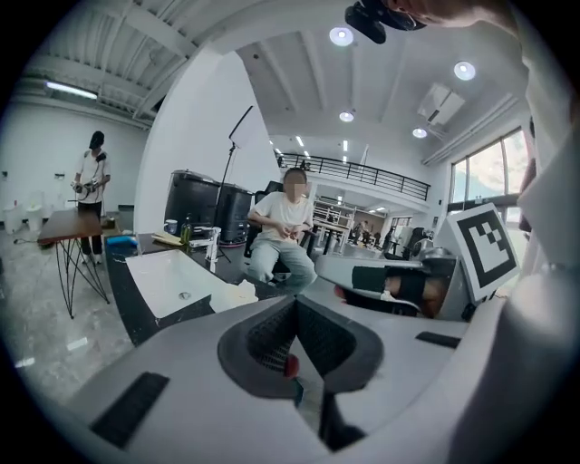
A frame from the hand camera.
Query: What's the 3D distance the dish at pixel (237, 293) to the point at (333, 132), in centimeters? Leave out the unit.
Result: 777.9
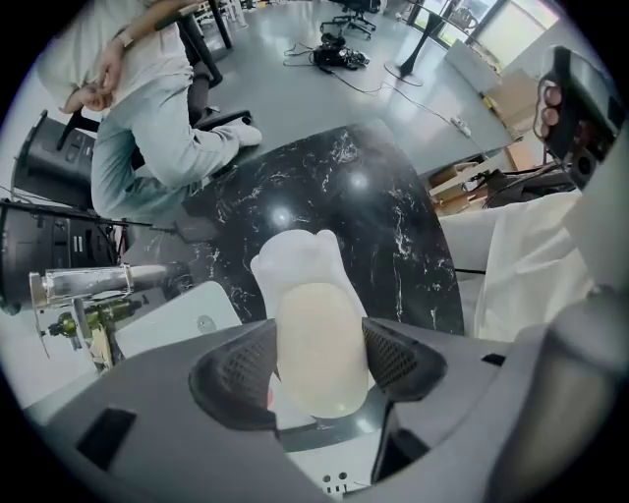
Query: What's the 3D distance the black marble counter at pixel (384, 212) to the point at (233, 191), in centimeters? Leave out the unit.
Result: 19.3
